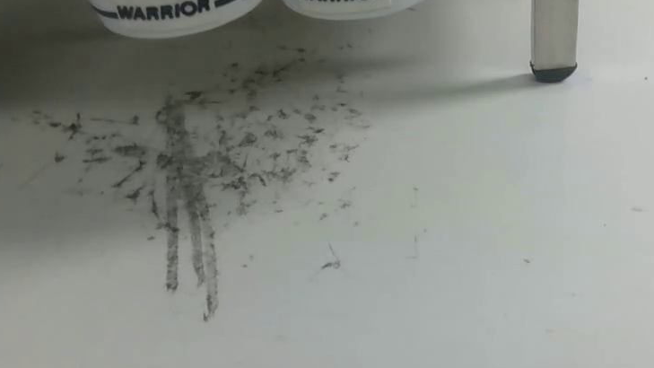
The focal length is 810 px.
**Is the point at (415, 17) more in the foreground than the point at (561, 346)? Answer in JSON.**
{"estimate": false}

